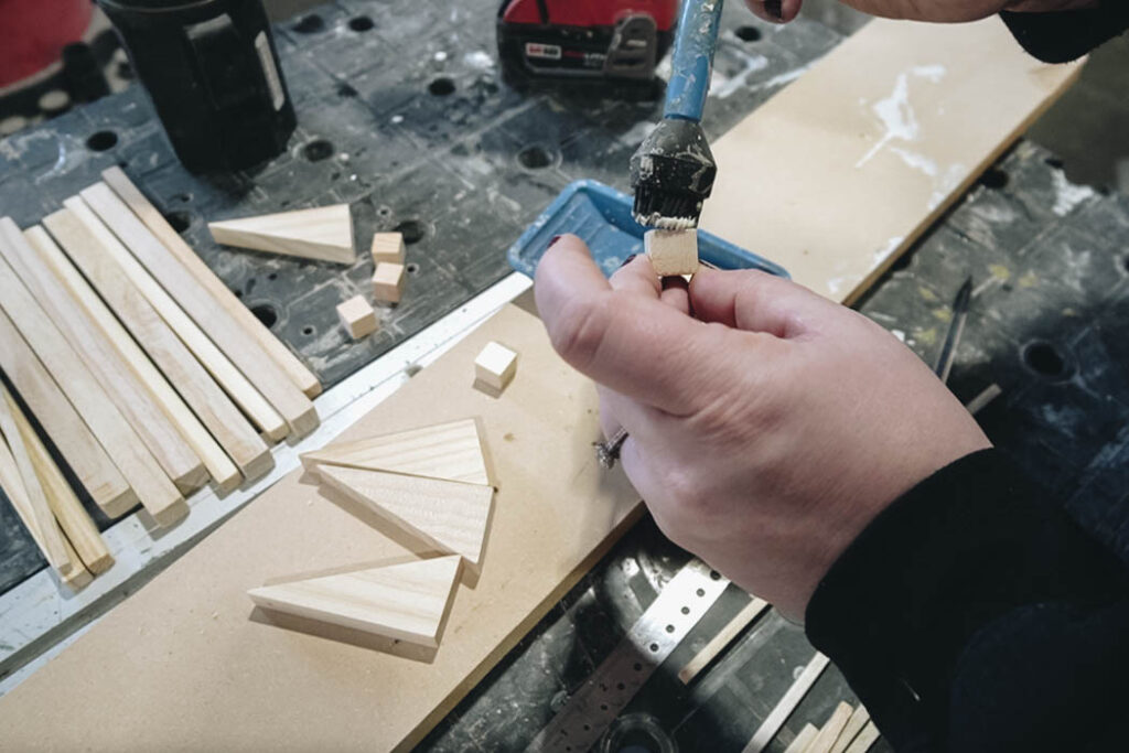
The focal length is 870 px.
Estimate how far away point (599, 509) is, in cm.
44.3
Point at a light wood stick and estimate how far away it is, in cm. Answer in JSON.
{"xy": [165, 358], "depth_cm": 47.5}
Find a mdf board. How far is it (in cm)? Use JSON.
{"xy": [874, 147], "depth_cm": 61.3}
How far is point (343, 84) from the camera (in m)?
0.652
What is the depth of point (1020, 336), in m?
0.550
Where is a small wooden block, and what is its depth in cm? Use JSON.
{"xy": [374, 600], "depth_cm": 39.6}
